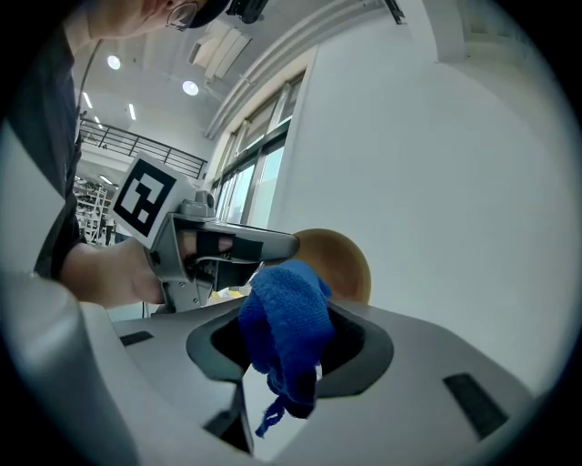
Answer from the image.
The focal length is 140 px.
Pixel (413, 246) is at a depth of 1.2 feet.
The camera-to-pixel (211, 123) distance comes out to 11.8 feet.
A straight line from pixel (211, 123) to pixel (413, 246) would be 19.0 feet long.
